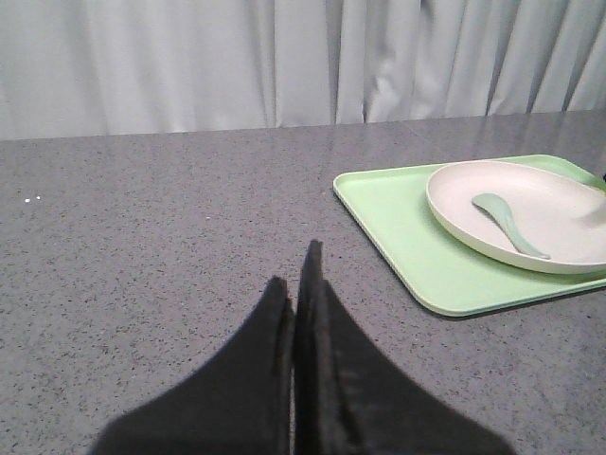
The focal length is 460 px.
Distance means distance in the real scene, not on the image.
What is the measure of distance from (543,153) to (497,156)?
0.087 meters

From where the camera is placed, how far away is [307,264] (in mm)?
129

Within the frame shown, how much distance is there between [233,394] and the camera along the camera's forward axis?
67 mm

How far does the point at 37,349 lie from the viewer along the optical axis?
359 mm

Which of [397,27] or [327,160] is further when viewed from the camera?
[397,27]

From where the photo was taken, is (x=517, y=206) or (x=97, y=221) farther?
(x=517, y=206)

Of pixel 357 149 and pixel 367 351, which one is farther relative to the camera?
pixel 357 149

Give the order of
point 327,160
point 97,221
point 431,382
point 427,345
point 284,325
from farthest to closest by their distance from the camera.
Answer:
point 327,160 > point 97,221 > point 427,345 > point 431,382 > point 284,325

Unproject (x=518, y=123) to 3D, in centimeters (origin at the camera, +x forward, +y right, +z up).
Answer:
(87.5, 40.2, 15.5)

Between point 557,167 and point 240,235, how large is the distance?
19.79 inches

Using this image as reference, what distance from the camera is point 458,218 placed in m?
0.548

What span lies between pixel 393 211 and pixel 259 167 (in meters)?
0.202

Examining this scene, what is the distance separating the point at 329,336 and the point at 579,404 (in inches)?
13.69

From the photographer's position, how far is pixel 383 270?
468mm

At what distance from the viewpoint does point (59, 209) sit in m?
0.528

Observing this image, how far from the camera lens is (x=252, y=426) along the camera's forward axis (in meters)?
0.058

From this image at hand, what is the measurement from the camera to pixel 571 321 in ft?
1.382

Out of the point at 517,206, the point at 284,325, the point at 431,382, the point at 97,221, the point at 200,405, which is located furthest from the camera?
the point at 517,206

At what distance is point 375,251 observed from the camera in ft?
1.619

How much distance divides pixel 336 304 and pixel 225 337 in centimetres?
30.7

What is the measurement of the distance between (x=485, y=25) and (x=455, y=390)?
67.7cm

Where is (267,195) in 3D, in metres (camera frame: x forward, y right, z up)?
(0.582, -0.046, 0.013)

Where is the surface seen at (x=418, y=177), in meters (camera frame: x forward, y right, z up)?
(0.646, 0.159, 0.040)
